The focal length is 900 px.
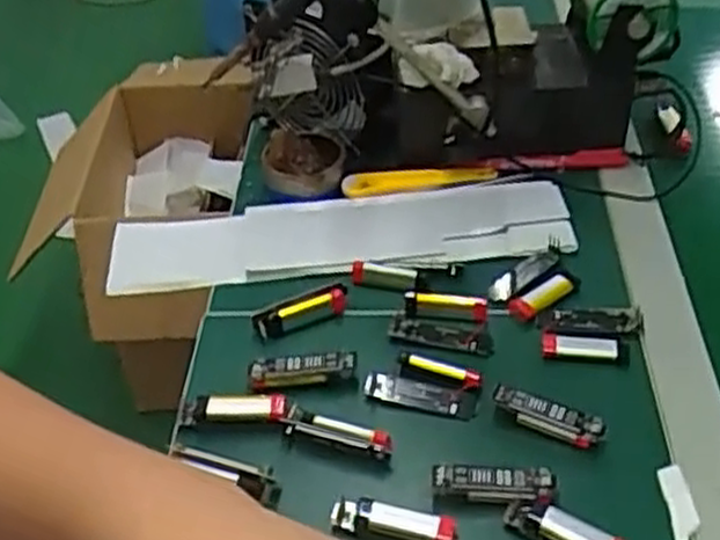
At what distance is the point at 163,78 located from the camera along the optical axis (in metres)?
1.72

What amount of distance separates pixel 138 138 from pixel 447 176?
1204 mm

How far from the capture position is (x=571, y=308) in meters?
0.61

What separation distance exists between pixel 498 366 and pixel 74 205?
133.7 centimetres

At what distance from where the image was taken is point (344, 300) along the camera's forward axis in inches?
24.75

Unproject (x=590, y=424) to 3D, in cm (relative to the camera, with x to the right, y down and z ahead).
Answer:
(13.7, 9.1, 52.4)

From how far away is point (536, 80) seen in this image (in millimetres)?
717

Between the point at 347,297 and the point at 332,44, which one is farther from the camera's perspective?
the point at 332,44

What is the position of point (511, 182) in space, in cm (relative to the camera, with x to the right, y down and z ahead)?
(12.2, -7.1, 72.7)

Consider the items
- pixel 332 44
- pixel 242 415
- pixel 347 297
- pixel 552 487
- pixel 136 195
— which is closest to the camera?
pixel 552 487

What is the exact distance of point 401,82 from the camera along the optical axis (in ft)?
2.29

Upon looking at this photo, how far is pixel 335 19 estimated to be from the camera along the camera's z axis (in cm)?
67.1

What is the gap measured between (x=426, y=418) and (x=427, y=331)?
6.9 cm

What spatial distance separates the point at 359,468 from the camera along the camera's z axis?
53.3 cm

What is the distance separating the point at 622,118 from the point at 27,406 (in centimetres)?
55.2

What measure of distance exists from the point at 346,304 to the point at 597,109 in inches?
11.36

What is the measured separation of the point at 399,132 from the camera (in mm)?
753

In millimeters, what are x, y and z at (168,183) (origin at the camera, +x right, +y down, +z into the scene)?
(-330, -148, 1573)

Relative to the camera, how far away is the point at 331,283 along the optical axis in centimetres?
64.2

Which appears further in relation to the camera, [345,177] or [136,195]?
[136,195]

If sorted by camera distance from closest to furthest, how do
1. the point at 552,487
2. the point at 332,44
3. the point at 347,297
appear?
the point at 552,487
the point at 347,297
the point at 332,44

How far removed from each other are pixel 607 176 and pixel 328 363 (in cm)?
30.8

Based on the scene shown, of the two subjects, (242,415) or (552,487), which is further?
(242,415)
